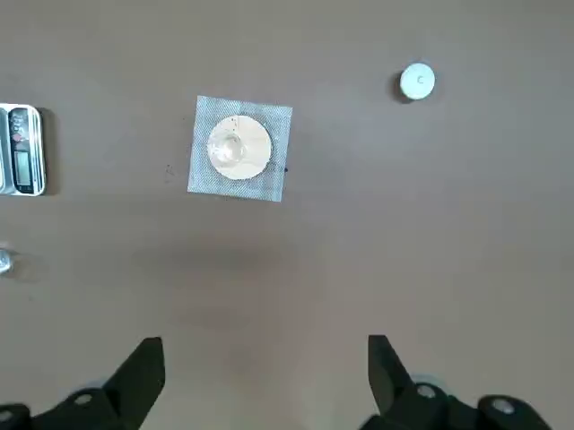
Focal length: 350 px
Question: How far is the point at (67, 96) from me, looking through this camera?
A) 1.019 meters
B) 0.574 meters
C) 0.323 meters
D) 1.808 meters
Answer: B

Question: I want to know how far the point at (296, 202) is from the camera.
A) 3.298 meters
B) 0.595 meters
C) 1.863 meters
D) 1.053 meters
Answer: B

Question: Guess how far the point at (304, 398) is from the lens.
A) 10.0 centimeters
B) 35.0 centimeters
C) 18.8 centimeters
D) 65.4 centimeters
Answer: D

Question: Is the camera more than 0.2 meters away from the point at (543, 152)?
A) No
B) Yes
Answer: B

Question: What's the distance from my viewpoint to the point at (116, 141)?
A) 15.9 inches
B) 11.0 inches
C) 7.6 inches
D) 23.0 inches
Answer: D

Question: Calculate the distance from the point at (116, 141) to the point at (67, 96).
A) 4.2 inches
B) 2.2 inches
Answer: A

